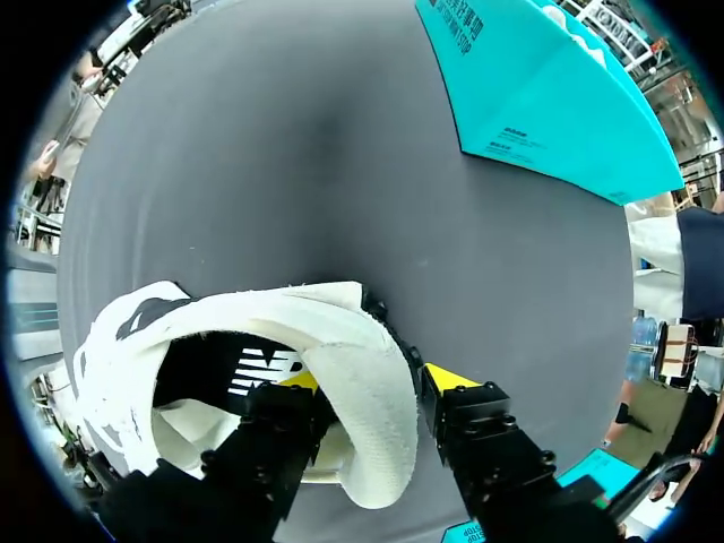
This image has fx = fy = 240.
> What's the distance to the point at 447,445 from the camera position, in centimetres? Leave out the unit.
6.8
> Determine the distance from the point at 433,265 to the point at 447,445. I need it in centimetres. Leave out the unit.
11.8
> What's the length of the vector from the point at 480,306 to the point at 306,221, in centimetres? Leave out the unit.
13.9
> What's the distance to the point at 497,94 from the camera position, in centimetres? Leave out the unit.
10.8
> How far into the scene is the point at 449,210, counting from the camera, in centimetres? Leave out the unit.
16.7
> What distance separates the point at 433,265 from the camera, in centimetres? Leave out the unit.
16.3
> How far is the point at 205,190 to the point at 497,94, in centimetres? Leave out the unit.
22.8
> Estimate the distance from the camera to the point at 306,221. I need it in centimetres. Leave out the unit.
15.4
